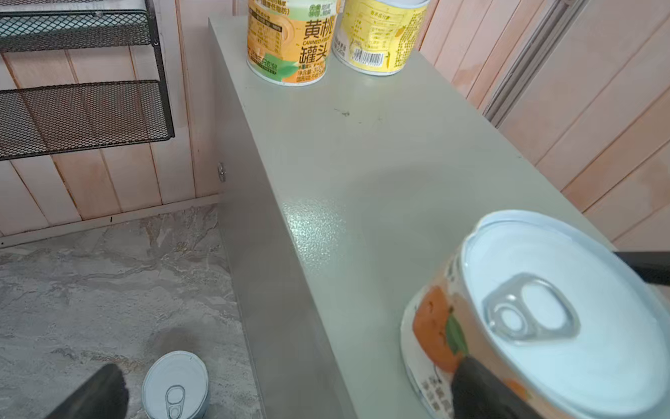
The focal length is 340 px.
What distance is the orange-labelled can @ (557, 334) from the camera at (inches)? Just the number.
5.0

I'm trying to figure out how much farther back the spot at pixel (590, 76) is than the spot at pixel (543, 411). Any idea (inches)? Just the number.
23.3

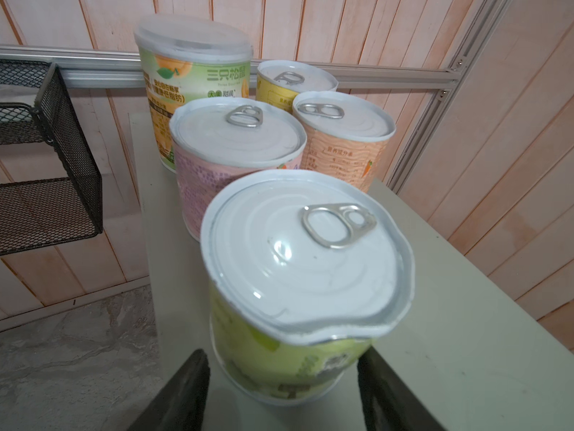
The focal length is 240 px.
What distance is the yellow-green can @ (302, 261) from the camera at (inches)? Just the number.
3.1

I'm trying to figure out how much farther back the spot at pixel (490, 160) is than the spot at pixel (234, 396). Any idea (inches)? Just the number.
19.0

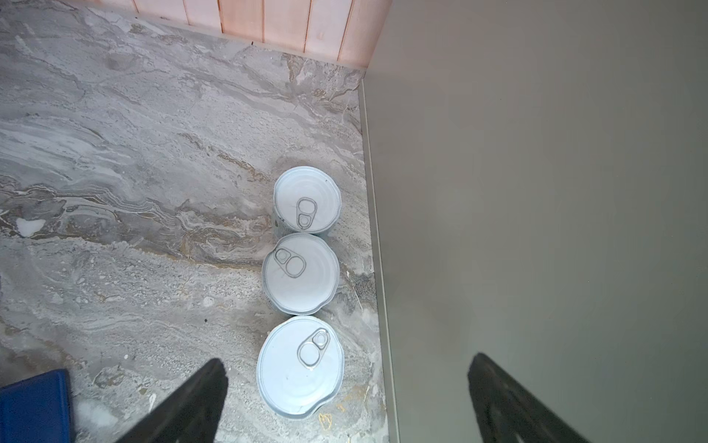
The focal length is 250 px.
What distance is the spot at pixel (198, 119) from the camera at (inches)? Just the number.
13.0

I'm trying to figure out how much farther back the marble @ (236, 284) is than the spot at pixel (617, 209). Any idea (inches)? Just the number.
6.9

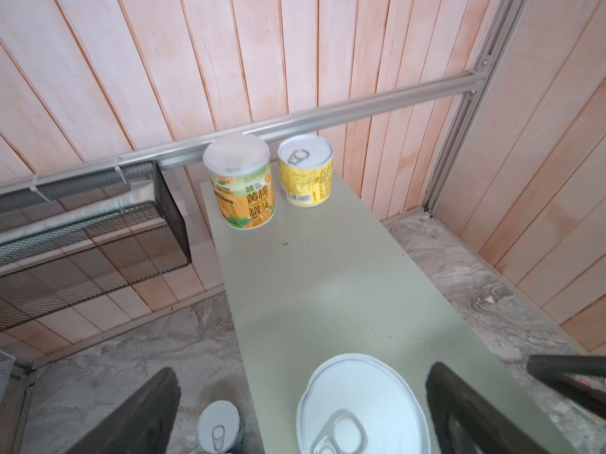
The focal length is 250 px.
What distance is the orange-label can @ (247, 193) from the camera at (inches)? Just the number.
11.7

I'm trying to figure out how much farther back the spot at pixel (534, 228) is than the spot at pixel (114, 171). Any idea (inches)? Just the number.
9.7

